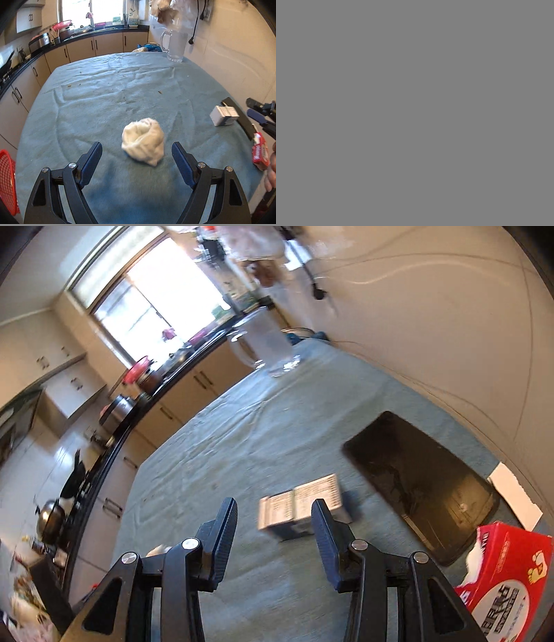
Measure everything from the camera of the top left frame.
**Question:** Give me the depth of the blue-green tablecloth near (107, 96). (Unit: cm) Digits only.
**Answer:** 23.8

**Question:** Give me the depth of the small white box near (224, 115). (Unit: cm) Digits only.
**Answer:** 16.9

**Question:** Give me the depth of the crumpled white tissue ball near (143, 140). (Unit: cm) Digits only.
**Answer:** 11.8

